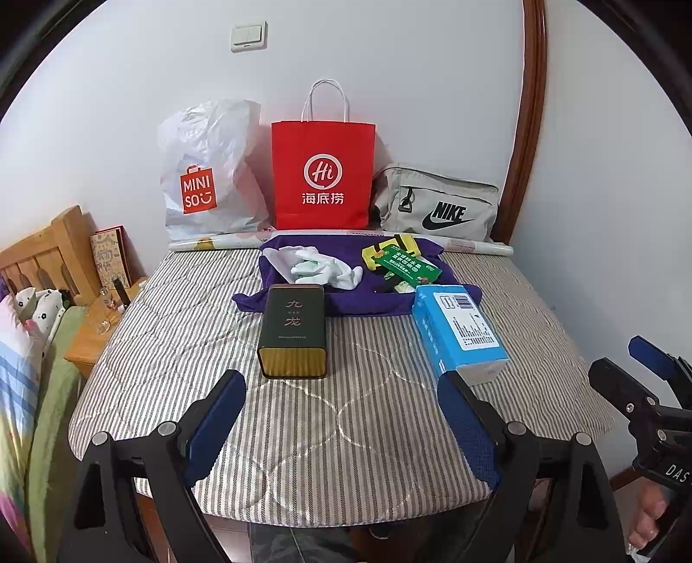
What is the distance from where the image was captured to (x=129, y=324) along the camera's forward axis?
363 millimetres

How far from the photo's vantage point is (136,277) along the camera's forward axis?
2.451ft

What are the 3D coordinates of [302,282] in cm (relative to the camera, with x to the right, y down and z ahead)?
(-6.3, -2.7, 41.3)

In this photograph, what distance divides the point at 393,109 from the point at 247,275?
1.806ft

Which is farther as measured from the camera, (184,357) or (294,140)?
(294,140)

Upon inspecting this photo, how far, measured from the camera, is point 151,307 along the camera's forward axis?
40.2 cm

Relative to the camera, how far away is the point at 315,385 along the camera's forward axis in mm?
321

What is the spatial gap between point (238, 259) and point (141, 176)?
460 mm

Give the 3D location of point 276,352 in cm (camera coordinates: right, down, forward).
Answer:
(-7.4, 5.9, 28.9)

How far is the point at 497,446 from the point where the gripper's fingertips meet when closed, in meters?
0.084

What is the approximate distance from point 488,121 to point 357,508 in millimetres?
920

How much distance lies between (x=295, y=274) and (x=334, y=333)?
122 millimetres

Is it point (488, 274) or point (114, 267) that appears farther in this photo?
point (114, 267)

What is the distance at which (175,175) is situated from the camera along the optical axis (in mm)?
458

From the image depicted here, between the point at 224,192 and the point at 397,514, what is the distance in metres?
0.607

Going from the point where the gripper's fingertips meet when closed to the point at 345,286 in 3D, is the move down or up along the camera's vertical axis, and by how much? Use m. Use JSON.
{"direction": "up", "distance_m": 0.057}

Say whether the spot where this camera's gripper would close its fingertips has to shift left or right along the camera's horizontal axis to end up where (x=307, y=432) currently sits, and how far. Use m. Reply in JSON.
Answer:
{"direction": "left", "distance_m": 0.038}

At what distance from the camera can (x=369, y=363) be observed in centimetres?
35.3

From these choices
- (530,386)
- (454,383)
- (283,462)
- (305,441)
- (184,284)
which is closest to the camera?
(454,383)

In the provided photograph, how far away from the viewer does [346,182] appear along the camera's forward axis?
22.28 inches

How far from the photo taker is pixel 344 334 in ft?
1.287

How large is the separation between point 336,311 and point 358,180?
1.089 feet

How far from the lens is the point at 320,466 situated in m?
0.241

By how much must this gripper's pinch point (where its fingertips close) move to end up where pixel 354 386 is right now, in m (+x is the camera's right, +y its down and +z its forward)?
(0.015, 0.074, 0.195)

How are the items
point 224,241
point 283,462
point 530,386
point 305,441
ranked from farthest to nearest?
point 224,241 > point 530,386 > point 305,441 > point 283,462

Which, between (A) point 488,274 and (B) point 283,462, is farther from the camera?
(A) point 488,274

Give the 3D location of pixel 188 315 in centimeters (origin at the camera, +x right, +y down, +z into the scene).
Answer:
(-25.9, 2.7, 39.5)
